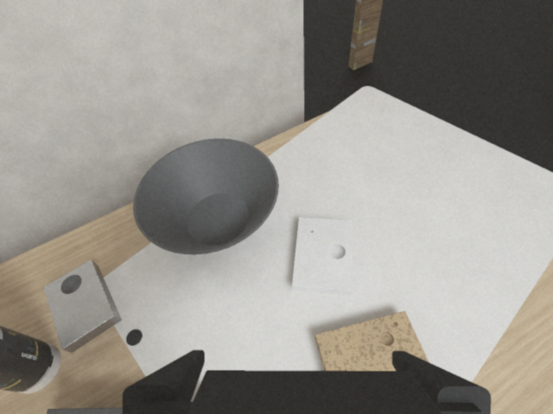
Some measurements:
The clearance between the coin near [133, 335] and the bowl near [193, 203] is 115 millimeters.
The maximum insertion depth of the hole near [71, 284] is 18 millimeters.
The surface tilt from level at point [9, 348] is 90°.
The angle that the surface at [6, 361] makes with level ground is 90°.
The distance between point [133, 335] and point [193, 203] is 209 millimeters.
